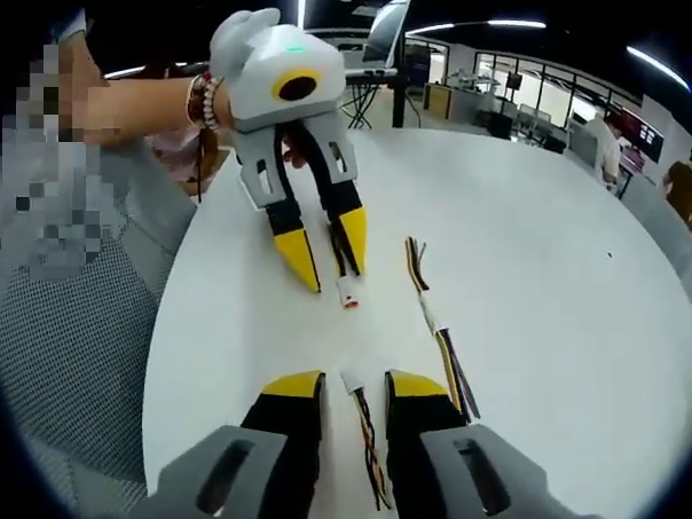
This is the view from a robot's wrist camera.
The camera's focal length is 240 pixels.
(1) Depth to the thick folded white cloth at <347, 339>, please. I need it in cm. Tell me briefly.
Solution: I can't answer that: there isn't a thick folded white cloth in the photo.
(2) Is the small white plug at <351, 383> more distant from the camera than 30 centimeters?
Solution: No
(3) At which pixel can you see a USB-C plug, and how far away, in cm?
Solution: There isn't a USB-C plug in this view.
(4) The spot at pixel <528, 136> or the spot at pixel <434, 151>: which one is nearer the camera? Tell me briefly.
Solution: The spot at pixel <434, 151>, it seems.
